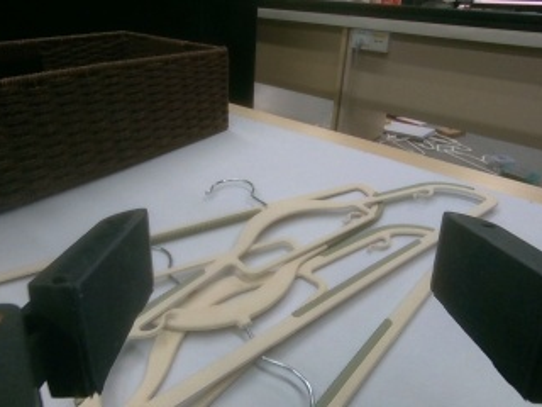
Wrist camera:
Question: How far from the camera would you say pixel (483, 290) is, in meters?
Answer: About 0.085 meters.

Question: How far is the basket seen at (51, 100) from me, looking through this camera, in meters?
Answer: About 0.353 meters.

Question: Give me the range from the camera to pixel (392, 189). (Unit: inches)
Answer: About 16.5 inches.

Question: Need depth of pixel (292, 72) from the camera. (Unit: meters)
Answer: About 1.987 meters.

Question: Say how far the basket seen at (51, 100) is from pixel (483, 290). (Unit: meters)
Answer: About 0.396 meters.

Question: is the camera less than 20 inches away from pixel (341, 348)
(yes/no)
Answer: Yes.

